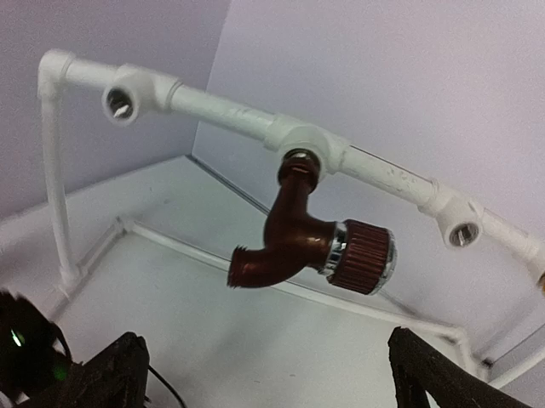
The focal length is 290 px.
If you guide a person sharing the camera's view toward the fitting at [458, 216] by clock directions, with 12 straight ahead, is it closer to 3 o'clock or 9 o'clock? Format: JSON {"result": "3 o'clock"}
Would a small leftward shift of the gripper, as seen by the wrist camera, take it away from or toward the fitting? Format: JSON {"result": "away from"}
